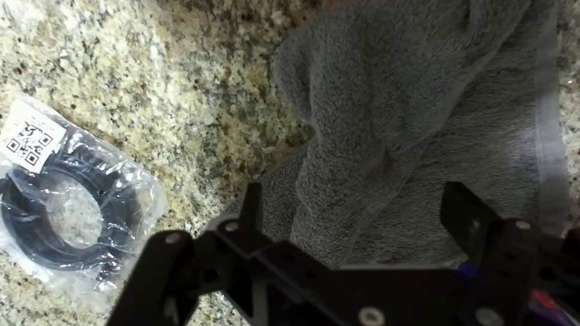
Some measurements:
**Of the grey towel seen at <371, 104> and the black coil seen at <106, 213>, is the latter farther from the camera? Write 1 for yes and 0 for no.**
1

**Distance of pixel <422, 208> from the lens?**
About 268 millimetres

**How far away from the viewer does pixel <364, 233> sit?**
About 279 millimetres

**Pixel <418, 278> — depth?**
About 93 millimetres

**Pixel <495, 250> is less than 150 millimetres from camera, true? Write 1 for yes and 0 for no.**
1

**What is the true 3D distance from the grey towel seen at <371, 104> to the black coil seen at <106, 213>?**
About 259 millimetres

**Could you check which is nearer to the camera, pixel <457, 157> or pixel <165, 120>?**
Pixel <457, 157>

